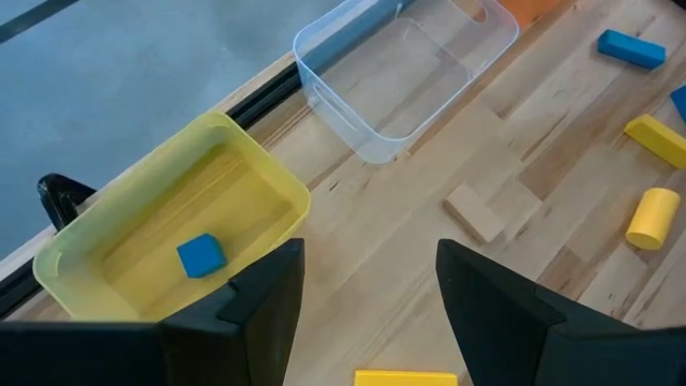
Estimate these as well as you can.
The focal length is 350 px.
Checking: how far is point (646, 184) from point (558, 171), in millimetres?
Answer:
106
What depth does the camera see point (251, 88) at, in millimetres?
Answer:
378
How far is point (401, 48) from me, looking through this camera, in millimetres?
Answer:
410
So how far away from us is point (506, 324) in this picture, in millimetres?
Answer:
72
So is point (558, 171) further from the camera than 740 mm, would you say? True or false?
Answer:
False
What's the distance between point (506, 324) and point (401, 48), in millimetres?
Answer:
395
So how far away from us is point (102, 62) in this picture, in millimetres?
Answer:
1272
